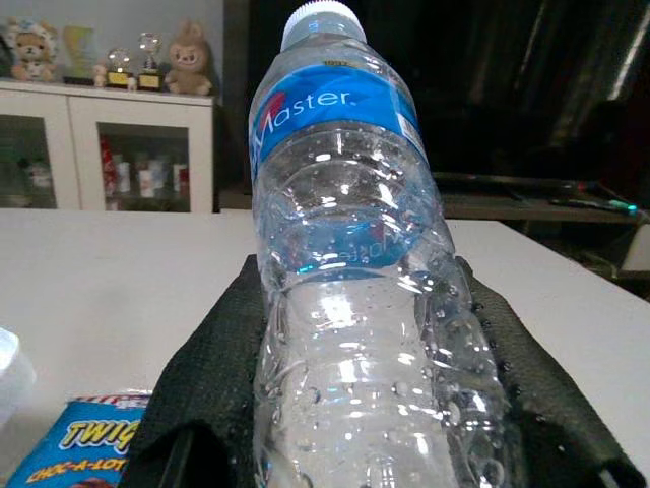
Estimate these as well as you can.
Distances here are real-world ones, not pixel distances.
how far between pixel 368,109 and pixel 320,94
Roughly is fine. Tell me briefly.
Roughly 12 mm.
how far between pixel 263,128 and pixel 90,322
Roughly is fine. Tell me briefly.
Roughly 372 mm.
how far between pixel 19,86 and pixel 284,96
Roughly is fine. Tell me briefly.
Roughly 1159 mm.
